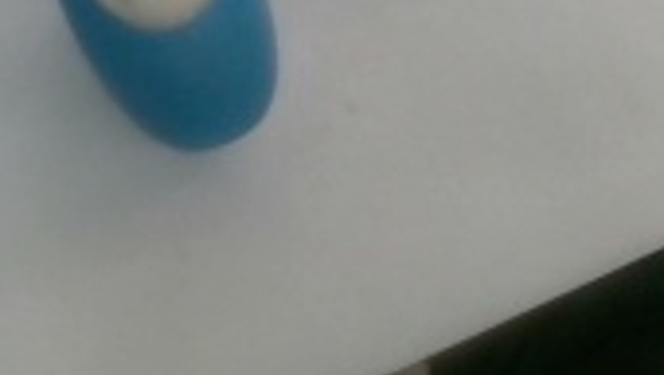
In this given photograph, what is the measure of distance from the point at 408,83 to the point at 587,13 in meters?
0.09

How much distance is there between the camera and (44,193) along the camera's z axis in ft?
1.21

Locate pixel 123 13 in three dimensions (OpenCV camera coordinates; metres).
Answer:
(-0.049, -0.040, 0.190)

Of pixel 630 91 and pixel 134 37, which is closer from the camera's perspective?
pixel 134 37

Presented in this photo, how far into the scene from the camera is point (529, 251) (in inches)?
16.27

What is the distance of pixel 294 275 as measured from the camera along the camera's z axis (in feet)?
1.29

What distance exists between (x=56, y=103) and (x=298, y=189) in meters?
0.12

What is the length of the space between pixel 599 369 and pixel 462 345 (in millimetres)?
139

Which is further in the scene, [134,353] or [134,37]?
[134,353]

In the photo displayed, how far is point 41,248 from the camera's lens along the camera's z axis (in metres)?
0.37

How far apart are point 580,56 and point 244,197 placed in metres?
0.17

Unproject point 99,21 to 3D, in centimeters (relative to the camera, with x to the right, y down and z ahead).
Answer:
(-5.6, -4.0, 19.6)

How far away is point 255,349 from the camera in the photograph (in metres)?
0.39

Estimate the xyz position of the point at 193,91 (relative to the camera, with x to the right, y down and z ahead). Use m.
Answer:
(-0.036, -0.025, 0.218)

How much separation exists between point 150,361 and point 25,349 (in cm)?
5.6

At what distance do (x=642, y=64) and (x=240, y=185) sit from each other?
19.8 cm

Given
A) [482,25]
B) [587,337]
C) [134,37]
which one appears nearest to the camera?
[134,37]

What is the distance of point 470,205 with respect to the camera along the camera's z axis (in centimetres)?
40.6

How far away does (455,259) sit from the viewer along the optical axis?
1.334 feet

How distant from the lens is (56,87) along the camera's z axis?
0.36m

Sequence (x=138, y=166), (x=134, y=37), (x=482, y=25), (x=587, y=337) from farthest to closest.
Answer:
1. (x=587, y=337)
2. (x=482, y=25)
3. (x=138, y=166)
4. (x=134, y=37)

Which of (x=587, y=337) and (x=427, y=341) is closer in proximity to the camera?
(x=427, y=341)

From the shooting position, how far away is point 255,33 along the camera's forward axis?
22.5 cm
